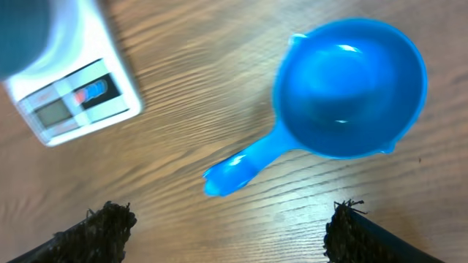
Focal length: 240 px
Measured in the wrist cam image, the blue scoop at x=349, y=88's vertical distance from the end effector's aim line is 2.4 cm up.
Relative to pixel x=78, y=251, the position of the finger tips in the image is higher.
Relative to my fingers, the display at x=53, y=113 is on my left.
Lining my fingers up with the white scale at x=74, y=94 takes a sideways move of 17.0 cm to the left.
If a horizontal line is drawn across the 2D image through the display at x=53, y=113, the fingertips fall below it.
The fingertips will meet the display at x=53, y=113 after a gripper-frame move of 20.6 cm to the left, 2.3 cm down and 17.9 cm forward.
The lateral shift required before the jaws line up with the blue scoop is 9.1 cm to the right.
